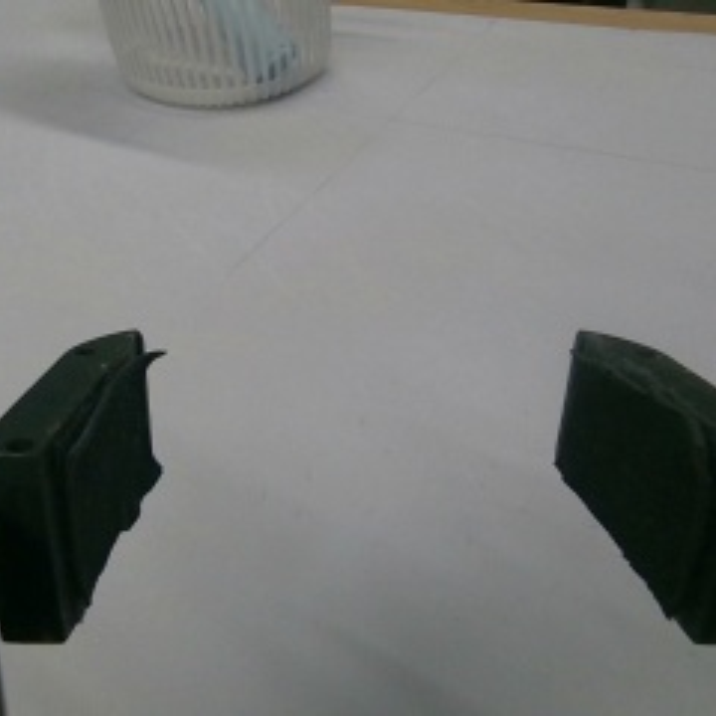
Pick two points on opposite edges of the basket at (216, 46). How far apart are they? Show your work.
Physical size ~ 11.5 cm
Edges: (114, 55), (329, 55)
Size in the image = 329 - 114 = 215 px
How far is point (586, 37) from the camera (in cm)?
36.8
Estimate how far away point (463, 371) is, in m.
0.19
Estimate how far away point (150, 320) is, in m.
0.22
